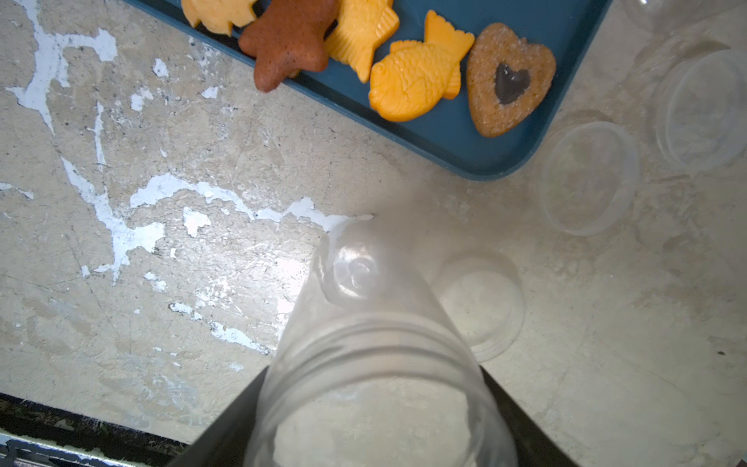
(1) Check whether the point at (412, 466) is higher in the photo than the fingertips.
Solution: No.
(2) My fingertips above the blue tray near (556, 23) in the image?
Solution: No.
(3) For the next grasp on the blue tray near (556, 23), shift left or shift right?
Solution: Right.
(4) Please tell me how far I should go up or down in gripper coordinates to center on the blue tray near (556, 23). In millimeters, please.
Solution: Up: 120 mm.
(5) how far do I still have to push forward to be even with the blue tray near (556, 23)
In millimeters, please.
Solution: 120 mm.
